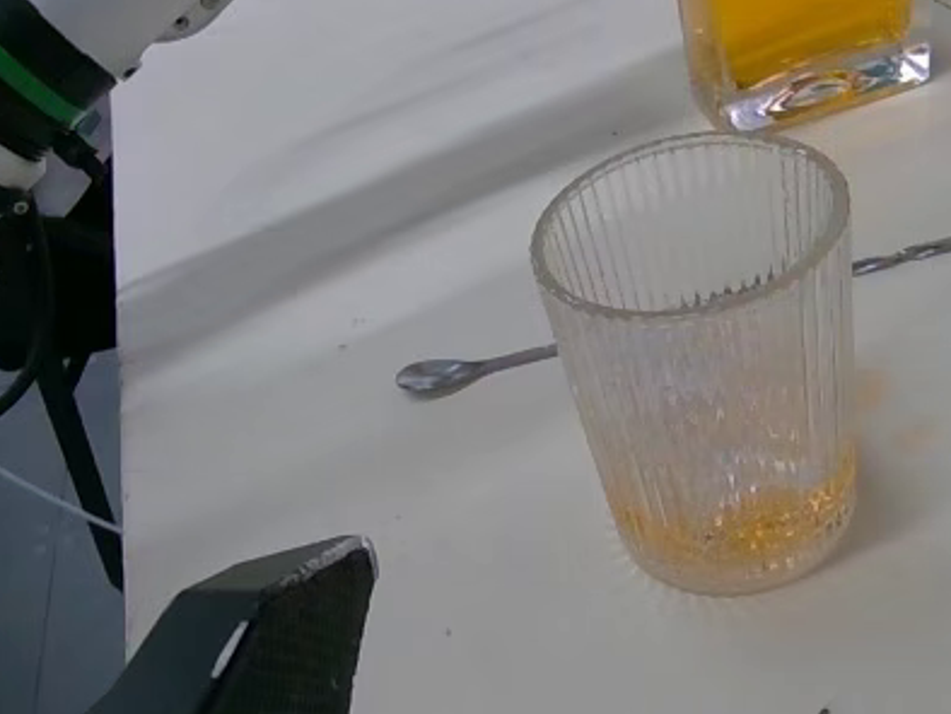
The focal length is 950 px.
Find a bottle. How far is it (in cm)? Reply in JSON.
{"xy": [802, 13], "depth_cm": 35.8}
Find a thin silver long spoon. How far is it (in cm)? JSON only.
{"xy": [426, 379], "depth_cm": 32.5}
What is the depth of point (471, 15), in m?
0.517
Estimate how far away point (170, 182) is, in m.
0.456
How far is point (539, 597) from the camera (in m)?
0.257
